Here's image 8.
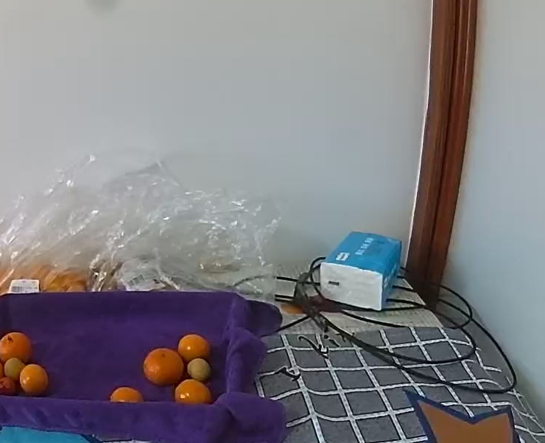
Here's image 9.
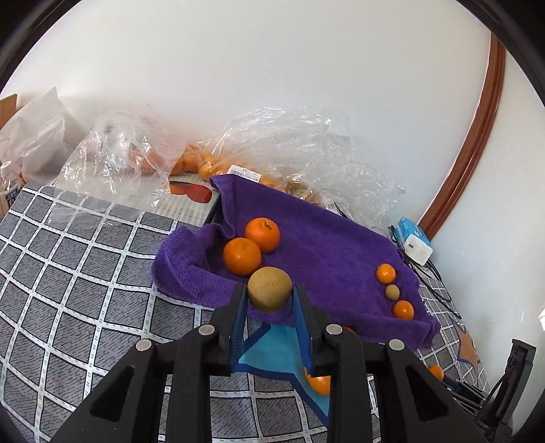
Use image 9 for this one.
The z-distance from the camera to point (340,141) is 40.6cm.
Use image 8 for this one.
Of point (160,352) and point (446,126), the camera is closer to point (160,352).
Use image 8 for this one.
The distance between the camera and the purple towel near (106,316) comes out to 54.1cm.
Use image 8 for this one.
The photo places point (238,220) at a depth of 60.2cm.
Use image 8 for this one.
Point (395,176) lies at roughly 74.0cm from the camera.
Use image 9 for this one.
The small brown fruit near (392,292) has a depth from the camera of 27.0cm.
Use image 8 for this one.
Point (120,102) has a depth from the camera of 62.6cm.
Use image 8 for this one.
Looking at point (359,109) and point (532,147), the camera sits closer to point (532,147).
